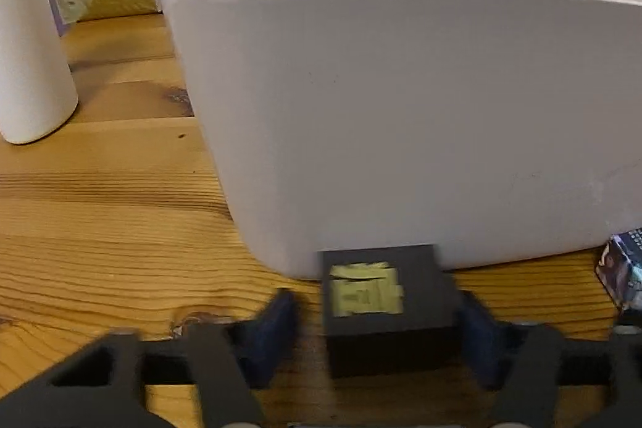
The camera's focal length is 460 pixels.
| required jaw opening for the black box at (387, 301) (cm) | 3.9 |
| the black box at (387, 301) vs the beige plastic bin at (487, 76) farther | black box |
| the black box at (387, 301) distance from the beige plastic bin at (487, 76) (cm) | 7.0 |
